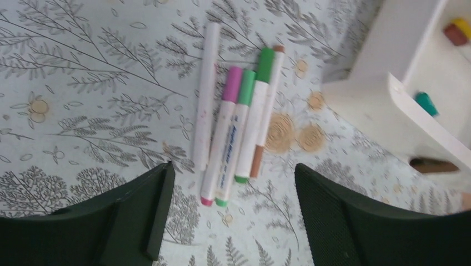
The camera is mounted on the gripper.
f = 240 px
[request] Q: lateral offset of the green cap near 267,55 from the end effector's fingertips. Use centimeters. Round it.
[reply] 3 centimeters to the right
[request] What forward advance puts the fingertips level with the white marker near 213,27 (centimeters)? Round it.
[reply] About 11 centimeters
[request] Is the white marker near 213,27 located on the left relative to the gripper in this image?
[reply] Yep
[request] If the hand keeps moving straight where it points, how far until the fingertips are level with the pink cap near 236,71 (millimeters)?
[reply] About 91 millimeters
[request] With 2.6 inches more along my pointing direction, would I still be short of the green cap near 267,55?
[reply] Yep
